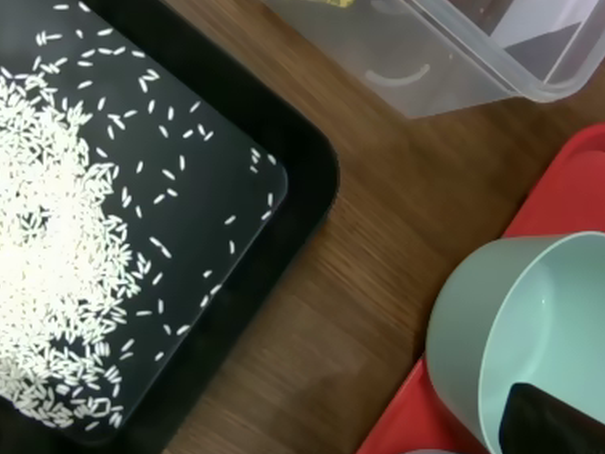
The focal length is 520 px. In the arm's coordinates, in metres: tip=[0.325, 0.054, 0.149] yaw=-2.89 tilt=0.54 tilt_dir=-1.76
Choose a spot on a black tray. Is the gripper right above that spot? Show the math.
Black tray: at (312, 177)
Going straight down, the gripper lands at: (168, 305)
Offset right in the picture ≈ 0.063 m
Offset up in the picture ≈ 0.061 m
Picture right, in the arm's axes = (cos(yaw), sin(yaw)) = (cos(-2.89), sin(-2.89)) = (-0.969, -0.249)
Picture up, in the arm's axes = (-sin(yaw), cos(yaw)) = (0.249, -0.969)
Move = offset right * picture right + offset up * picture up = 0.063 * (-0.969, -0.249) + 0.061 * (0.249, -0.969) = (-0.046, -0.075) m
Goal = tip + move = (0.325, 0.054) + (-0.046, -0.075) = (0.279, -0.021) m
Distance to move = sqrt((-0.046)^2 + (-0.075)^2) = 0.088 m
Lined up (within 0.02 m)? 0.088 >= 0.02, so no
